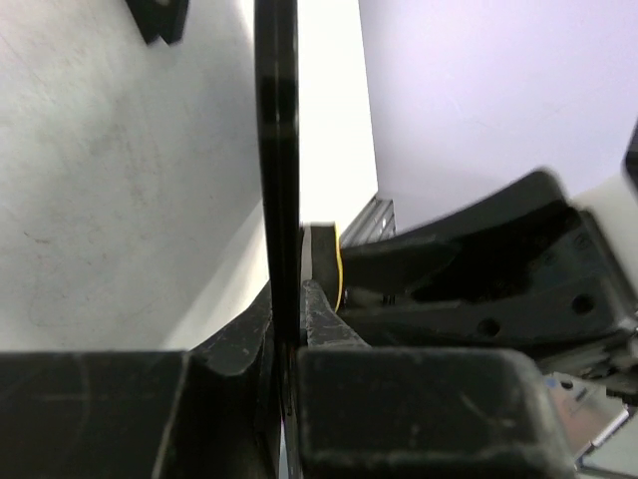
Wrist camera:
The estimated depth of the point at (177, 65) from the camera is 25 cm.
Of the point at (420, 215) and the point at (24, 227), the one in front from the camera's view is the point at (24, 227).
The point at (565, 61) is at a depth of 56 cm.
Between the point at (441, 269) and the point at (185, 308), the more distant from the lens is the point at (185, 308).
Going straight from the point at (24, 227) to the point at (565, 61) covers 68 cm.
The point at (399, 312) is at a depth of 17 cm.
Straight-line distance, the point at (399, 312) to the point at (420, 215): 61 cm.
